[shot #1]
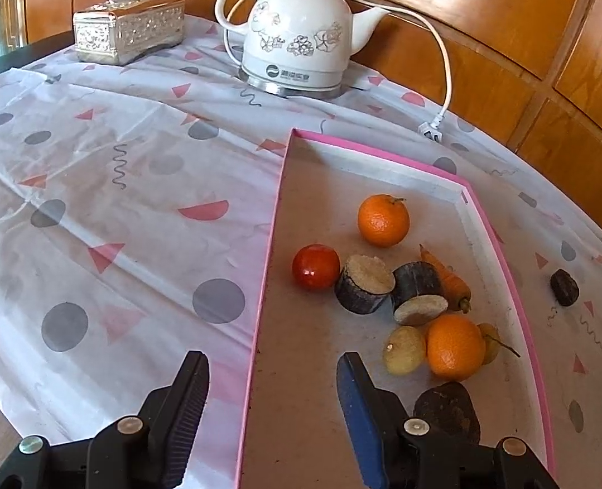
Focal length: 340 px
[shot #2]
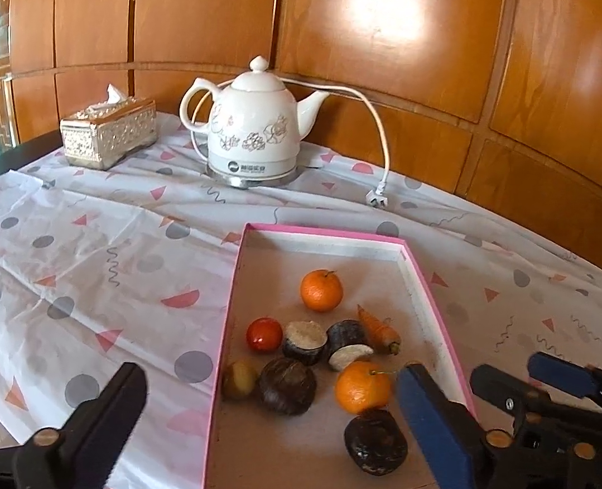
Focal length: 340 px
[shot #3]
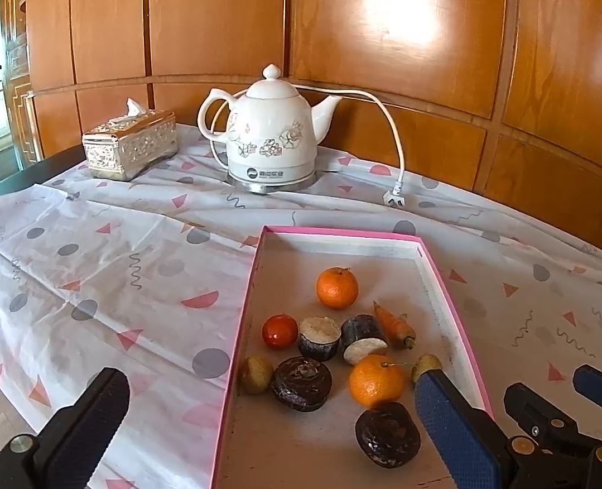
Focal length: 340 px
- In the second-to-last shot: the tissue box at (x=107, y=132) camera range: 20.1 inches
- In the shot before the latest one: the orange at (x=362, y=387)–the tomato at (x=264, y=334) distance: 3.4 inches
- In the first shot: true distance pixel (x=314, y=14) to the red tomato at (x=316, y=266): 13.4 inches
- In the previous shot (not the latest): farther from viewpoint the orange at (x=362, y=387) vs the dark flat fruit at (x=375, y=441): The orange
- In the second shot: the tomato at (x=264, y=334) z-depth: 10.2 inches
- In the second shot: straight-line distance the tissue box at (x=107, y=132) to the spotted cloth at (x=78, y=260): 11.7 inches
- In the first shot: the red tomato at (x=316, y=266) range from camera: 7.9 inches
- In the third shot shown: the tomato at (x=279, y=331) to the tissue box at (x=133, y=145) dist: 19.2 inches
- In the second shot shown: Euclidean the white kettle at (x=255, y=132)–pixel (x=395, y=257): 10.3 inches
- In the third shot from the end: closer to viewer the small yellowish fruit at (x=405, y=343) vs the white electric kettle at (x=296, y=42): The small yellowish fruit
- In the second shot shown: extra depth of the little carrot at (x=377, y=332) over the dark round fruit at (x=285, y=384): 2.4 inches
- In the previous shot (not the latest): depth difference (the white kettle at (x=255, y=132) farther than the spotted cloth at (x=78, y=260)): 5.8 inches
